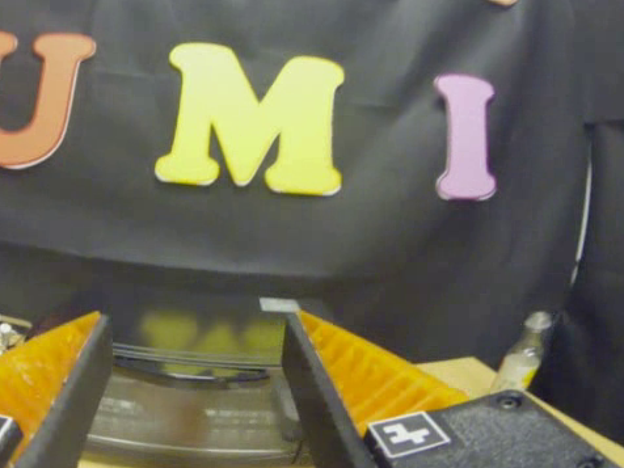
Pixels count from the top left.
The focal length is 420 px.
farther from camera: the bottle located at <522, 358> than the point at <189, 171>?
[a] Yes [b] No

b

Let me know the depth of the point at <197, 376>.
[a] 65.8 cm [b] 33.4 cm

b

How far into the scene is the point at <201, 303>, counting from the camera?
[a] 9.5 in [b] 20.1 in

b

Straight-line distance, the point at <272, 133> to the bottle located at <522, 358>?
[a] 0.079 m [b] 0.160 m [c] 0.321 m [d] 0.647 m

d

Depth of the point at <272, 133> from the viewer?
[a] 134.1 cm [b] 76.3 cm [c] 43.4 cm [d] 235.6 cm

b

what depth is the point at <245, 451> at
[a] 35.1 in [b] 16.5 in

b

